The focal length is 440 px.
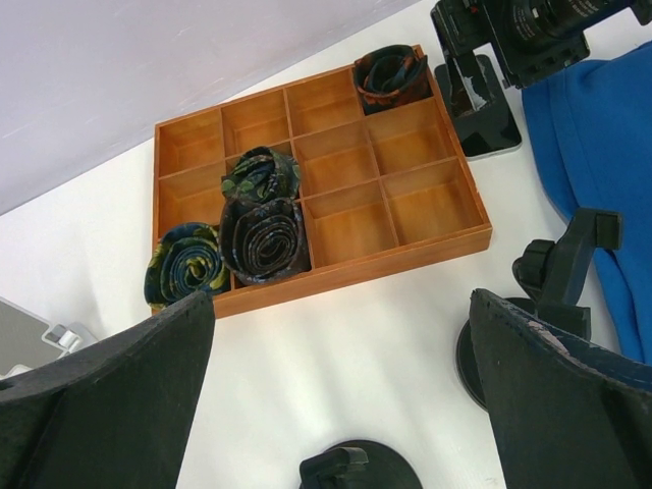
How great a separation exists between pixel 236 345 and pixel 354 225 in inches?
7.06

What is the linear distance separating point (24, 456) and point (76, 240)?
1.950ft

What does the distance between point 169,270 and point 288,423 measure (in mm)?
199

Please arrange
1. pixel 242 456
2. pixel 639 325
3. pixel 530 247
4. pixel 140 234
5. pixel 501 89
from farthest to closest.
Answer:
pixel 140 234
pixel 501 89
pixel 242 456
pixel 639 325
pixel 530 247

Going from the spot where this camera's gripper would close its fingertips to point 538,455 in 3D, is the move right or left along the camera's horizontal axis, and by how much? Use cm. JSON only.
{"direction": "right", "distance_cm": 4.2}

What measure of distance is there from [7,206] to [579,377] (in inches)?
29.96

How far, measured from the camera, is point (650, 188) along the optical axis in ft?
1.296

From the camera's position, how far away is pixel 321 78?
0.541 metres

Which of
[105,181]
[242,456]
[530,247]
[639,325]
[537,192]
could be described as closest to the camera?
[530,247]

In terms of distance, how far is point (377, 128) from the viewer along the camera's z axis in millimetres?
509

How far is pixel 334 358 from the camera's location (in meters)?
0.435

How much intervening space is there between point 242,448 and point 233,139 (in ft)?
1.212

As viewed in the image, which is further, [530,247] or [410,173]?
[410,173]

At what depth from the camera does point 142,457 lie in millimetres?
98

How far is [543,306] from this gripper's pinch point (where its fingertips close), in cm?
11.7

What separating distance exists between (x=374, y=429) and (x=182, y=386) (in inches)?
12.52

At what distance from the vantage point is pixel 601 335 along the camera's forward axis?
38.1 cm

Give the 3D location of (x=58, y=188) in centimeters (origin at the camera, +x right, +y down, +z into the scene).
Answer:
(-37.7, -7.8, 63.5)

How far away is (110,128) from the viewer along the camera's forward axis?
2.014 ft

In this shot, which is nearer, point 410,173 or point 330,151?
point 410,173

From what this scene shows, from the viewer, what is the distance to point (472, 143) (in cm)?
49.5

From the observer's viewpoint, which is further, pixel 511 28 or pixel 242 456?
pixel 242 456

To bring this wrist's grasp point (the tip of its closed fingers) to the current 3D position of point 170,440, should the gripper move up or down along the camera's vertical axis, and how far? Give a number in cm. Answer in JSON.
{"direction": "down", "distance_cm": 3.1}

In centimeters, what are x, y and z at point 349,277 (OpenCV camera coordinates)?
(2.5, 3.4, 44.6)

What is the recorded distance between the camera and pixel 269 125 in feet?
1.904

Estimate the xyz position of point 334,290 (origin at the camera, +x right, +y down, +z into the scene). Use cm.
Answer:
(1.0, 4.9, 46.6)

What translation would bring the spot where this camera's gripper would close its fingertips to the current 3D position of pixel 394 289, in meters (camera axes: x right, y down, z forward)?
(0.066, 0.028, 0.301)
